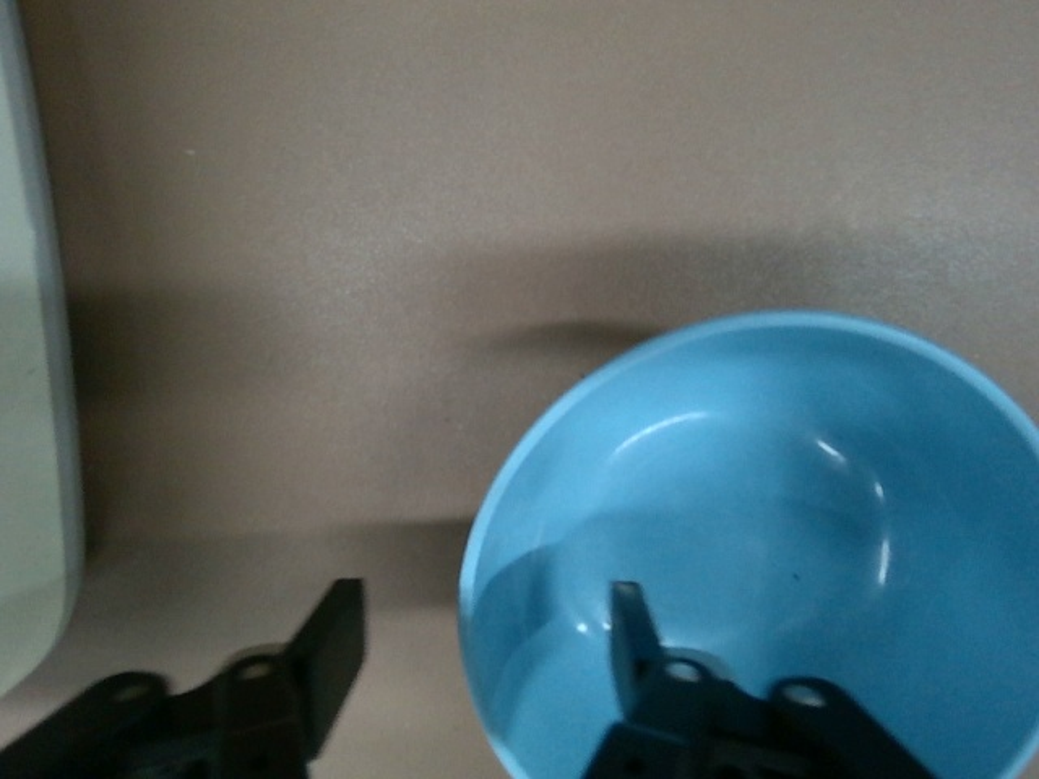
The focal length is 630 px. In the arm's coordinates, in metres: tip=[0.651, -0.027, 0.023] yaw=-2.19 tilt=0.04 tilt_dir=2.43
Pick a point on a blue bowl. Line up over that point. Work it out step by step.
Blue bowl: at (814, 486)
Spot straight below the gripper: (485, 634)
Gap right in the image ~ 0.091 m
Gap up in the image ~ 0.034 m
Image right, in the arm's axes = (cos(yaw), sin(yaw)) = (cos(-2.19), sin(-2.19)) = (-0.580, -0.814)
Image up, in the arm's axes = (-sin(yaw), cos(yaw)) = (0.814, -0.580)
Move = gap right * image right + gap up * image up = 0.091 * (-0.580, -0.814) + 0.034 * (0.814, -0.580) = (-0.025, -0.094) m
Target = tip + move = (0.651, -0.027) + (-0.025, -0.094) = (0.626, -0.121) m
Length of the move = sqrt((-0.025)**2 + (-0.094)**2) = 0.097 m
Already lined up (within 0.02 m)? 0.097 >= 0.02, so no
